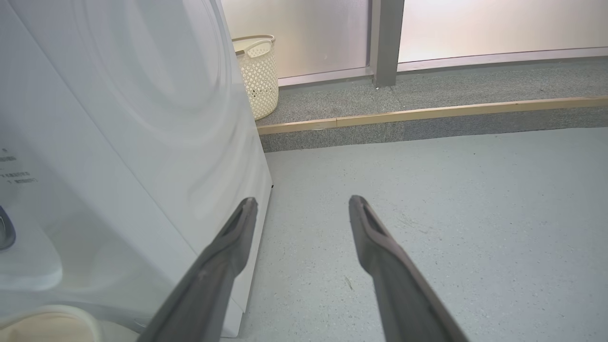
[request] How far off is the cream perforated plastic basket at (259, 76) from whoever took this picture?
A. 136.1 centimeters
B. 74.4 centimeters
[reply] B
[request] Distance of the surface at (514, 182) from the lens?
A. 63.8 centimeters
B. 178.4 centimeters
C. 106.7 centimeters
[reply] A
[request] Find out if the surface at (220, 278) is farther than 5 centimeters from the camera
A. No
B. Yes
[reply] B
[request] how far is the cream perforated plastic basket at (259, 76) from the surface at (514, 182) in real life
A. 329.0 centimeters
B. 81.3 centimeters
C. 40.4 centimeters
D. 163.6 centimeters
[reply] B
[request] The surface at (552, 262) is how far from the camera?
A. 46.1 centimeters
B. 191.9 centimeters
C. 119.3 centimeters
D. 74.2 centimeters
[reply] A
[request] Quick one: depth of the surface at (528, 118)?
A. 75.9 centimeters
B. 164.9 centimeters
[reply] A
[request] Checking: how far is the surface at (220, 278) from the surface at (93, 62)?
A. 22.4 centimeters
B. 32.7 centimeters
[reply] A
